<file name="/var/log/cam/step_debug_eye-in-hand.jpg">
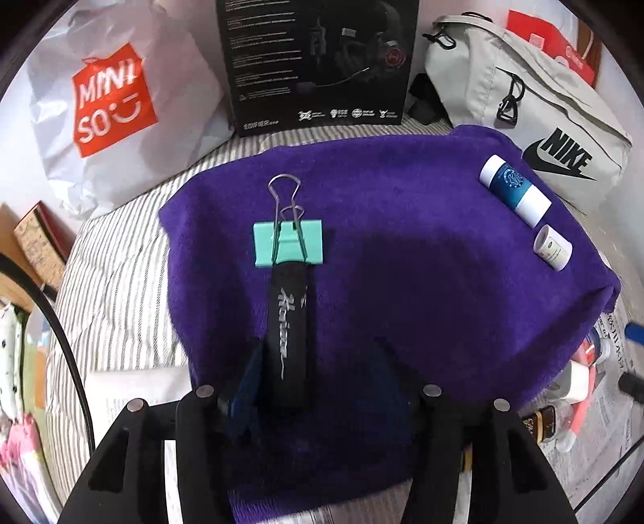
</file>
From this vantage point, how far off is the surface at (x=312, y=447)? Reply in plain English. 0.100 m, roughly.
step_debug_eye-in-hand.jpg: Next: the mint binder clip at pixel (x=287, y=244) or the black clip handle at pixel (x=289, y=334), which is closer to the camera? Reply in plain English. Going with the black clip handle.
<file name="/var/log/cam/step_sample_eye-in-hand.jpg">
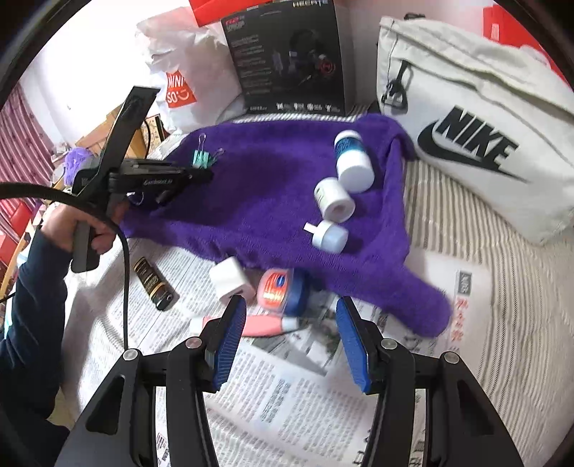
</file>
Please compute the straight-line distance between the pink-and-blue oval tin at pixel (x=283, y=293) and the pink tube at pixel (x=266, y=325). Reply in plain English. Just about 0.027 m.
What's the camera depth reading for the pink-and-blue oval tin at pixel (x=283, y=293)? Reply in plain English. About 0.154 m from the camera.
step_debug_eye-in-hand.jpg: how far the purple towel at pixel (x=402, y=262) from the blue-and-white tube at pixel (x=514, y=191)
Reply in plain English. roughly 0.143 m
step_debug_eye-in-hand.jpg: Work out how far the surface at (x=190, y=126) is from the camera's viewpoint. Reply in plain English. Approximately 0.185 m.
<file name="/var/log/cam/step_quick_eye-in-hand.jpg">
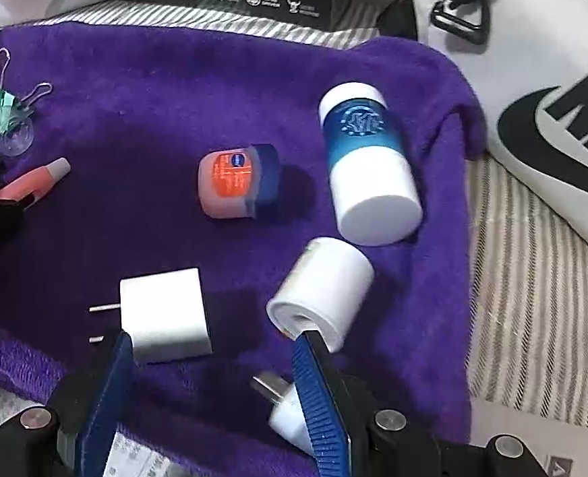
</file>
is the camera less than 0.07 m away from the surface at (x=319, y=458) no
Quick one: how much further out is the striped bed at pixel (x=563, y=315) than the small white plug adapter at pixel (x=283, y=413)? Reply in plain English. By about 0.057 m.
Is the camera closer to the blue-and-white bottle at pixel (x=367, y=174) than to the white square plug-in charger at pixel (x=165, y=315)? no
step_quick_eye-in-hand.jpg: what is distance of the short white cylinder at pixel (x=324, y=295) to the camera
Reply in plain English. It's roughly 0.137 m from the lens.
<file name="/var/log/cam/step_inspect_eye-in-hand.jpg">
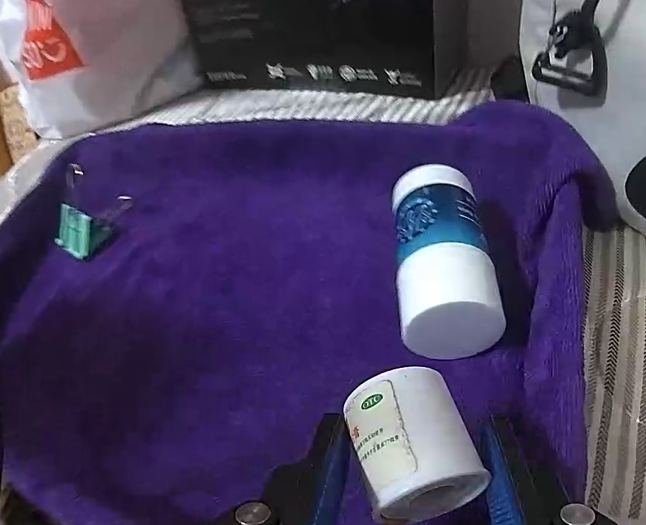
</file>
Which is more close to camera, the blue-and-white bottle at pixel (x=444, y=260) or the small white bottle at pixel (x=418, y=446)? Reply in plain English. The small white bottle, it seems.
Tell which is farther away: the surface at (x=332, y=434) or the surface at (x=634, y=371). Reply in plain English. The surface at (x=634, y=371), by depth.
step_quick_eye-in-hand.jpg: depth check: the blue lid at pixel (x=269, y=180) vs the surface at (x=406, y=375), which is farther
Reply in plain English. That's the blue lid at pixel (x=269, y=180).
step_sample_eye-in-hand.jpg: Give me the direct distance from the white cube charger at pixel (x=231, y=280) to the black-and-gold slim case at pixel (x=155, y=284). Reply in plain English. Looks like 0.097 m.
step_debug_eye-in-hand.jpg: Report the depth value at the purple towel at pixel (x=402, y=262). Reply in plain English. 0.152 m from the camera.
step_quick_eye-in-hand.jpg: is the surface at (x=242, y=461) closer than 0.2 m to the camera yes
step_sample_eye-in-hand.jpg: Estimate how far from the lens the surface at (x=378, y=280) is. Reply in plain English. Its depth is about 0.133 m.
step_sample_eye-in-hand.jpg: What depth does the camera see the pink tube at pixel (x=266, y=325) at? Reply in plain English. 0.150 m, roughly.
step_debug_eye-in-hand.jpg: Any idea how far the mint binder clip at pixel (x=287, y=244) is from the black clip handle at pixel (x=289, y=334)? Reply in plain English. I get 0.055 m.
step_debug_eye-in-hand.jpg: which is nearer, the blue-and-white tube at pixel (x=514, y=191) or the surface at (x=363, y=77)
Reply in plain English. The blue-and-white tube at pixel (x=514, y=191), I think.
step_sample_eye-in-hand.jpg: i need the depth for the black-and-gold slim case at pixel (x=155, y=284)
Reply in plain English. Depth: 0.189 m.
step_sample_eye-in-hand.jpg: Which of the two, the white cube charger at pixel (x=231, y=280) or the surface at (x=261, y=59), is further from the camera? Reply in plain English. Farther: the surface at (x=261, y=59)
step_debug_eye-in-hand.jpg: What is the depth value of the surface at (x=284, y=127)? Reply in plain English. It's roughly 0.250 m from the lens.
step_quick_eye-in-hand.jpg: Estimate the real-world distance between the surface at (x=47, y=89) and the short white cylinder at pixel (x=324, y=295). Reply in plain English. Around 0.236 m, point to point.
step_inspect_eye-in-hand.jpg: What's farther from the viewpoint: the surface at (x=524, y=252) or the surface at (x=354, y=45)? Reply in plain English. It would be the surface at (x=354, y=45).
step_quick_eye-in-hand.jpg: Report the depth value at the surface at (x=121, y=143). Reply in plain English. Depth: 0.209 m.
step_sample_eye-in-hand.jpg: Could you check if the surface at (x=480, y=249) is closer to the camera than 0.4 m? yes
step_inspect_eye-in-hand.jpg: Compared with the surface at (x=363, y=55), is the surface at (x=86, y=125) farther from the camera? yes
